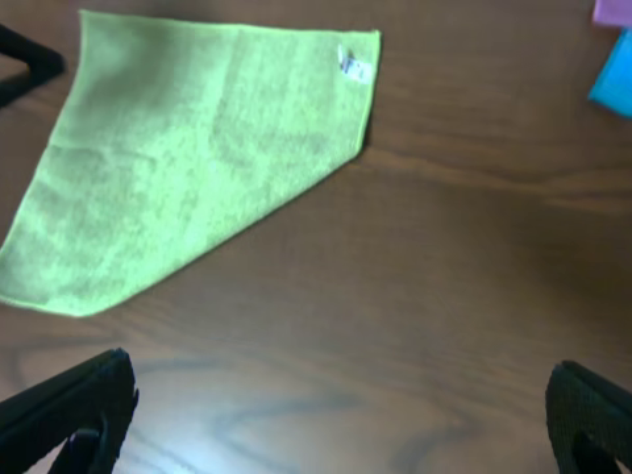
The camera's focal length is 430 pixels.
To line the gripper up with the cloth seen at (215,112), it should move 12 centimetres to the left and 1 centimetre up.
